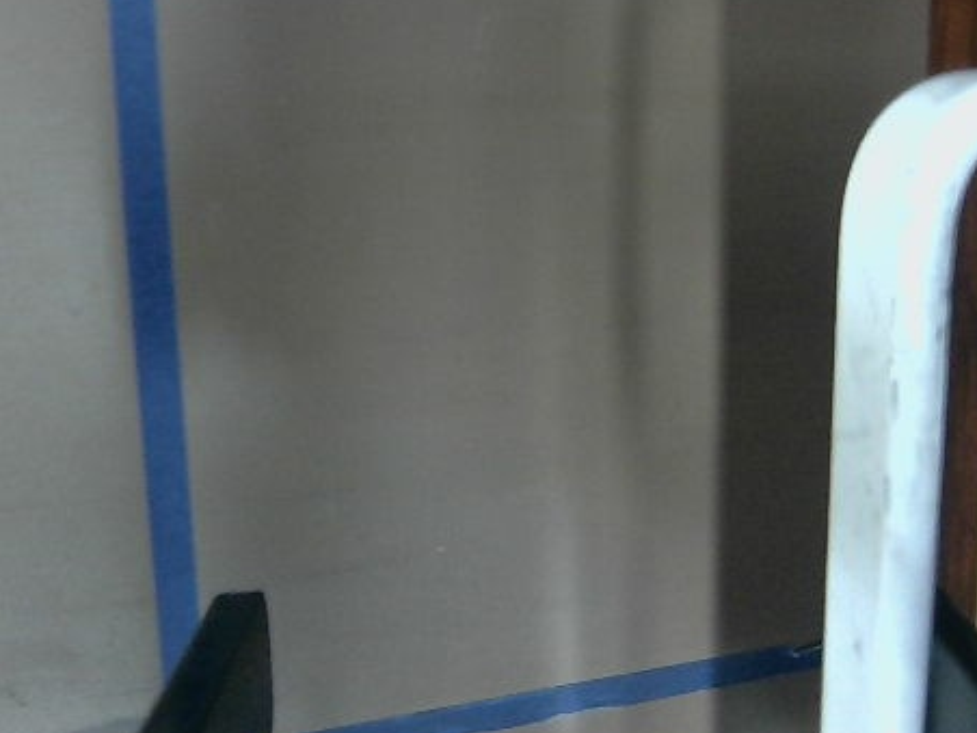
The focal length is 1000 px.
**Question:** How far apart are the fingertips and the white bar handle? Answer in metres. Roughly is fine. Return JSON.
**Answer:** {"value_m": 0.09}

